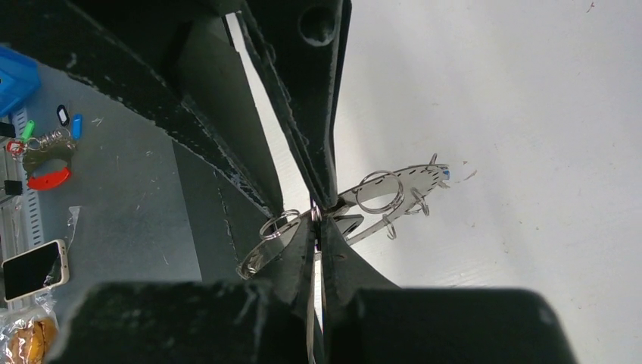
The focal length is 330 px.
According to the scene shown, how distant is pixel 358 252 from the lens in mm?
407

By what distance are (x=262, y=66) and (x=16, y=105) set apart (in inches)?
33.69

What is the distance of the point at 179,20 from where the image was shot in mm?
85

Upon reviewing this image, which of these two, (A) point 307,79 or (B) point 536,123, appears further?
(B) point 536,123

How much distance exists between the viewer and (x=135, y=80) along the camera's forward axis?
0.244 ft

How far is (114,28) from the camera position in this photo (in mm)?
63

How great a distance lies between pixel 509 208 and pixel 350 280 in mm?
340

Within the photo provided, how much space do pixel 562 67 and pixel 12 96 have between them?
91.1 centimetres

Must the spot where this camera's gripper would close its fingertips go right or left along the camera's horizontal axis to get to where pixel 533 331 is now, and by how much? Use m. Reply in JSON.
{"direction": "right", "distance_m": 0.021}

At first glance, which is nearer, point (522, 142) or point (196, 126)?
point (196, 126)

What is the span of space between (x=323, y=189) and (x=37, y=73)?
81.0 cm

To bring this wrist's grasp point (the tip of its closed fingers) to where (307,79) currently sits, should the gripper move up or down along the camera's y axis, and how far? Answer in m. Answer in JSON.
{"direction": "up", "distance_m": 0.043}

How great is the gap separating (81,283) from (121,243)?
117mm

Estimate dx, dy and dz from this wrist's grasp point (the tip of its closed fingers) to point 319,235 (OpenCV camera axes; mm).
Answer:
(1, 1, -29)

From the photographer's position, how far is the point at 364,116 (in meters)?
0.419

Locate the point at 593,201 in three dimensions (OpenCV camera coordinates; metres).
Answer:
(0.278, 0.017, 0.330)

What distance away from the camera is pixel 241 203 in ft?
1.537

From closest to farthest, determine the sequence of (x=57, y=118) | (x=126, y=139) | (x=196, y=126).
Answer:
(x=196, y=126) < (x=126, y=139) < (x=57, y=118)

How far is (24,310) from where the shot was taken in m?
0.573

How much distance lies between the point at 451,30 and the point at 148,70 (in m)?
0.408

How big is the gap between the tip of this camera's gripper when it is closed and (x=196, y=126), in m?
0.076

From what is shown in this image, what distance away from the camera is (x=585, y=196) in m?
0.333

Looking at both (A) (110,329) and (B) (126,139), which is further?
(B) (126,139)

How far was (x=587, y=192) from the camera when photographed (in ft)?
1.090

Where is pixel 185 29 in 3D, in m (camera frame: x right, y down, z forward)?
(-0.037, -0.042, 0.088)

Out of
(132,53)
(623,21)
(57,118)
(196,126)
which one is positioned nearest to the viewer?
(132,53)

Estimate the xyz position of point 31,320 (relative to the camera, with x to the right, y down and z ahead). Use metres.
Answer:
(-0.502, 0.234, 0.561)
